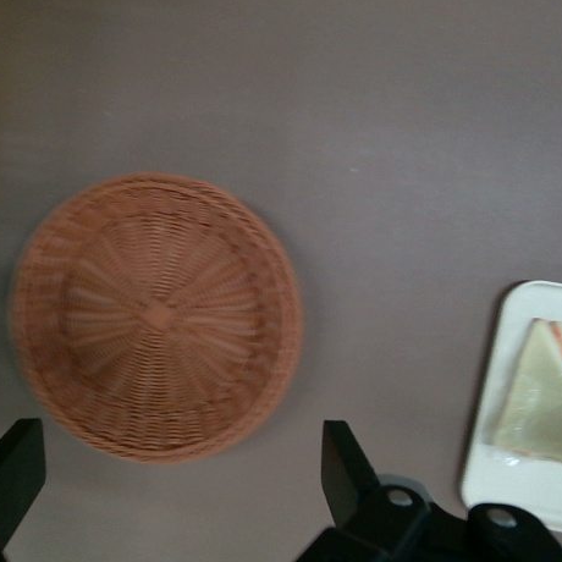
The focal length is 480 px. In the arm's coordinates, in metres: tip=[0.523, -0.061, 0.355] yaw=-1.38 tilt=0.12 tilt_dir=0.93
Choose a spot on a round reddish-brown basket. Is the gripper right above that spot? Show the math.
Round reddish-brown basket: pixel (158, 317)
Spot straight below the gripper: (235, 299)
Error right in the image ≈ -0.085 m
Error up in the image ≈ -0.019 m
Image right, in the arm's axes = (cos(yaw), sin(yaw)) = (cos(-1.38), sin(-1.38)) = (0.190, -0.982)
Image up, in the arm's axes = (-sin(yaw), cos(yaw)) = (0.982, 0.190)
Move = error right × image right + error up × image up = -0.085 × (0.190, -0.982) + (-0.019) × (0.982, 0.190) = (-0.035, 0.080) m
Goal = tip + move = (0.523, -0.061) + (-0.035, 0.080) = (0.488, 0.019) m
Distance to move = √((-0.035)² + 0.080²) = 0.087 m
Lined up (within 0.02 m)? 0.087 ≥ 0.02, so no
